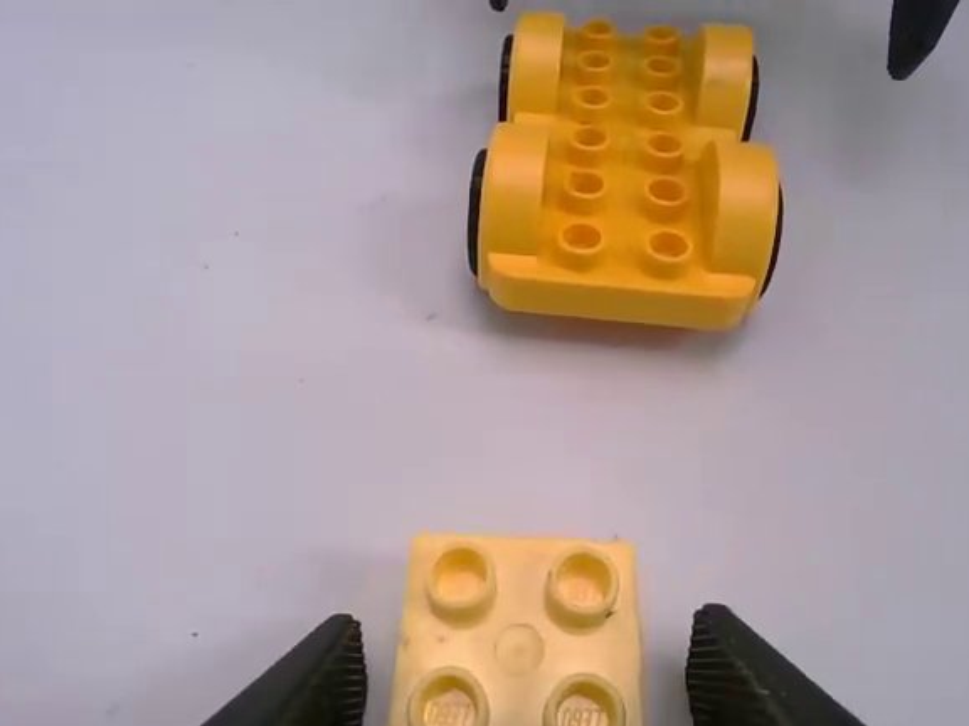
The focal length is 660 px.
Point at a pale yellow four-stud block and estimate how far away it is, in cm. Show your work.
Location: (520, 646)
Endpoints: (394, 670), (640, 670)
Size in pixels = 640 - 394 = 246 px
True size: about 3.1 cm
Distance = focal length * true size / size in pixels = 660 * 3.1 / 246 = 8.3 cm
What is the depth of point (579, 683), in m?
0.08
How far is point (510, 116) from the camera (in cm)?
15.2
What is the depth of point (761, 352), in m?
0.14
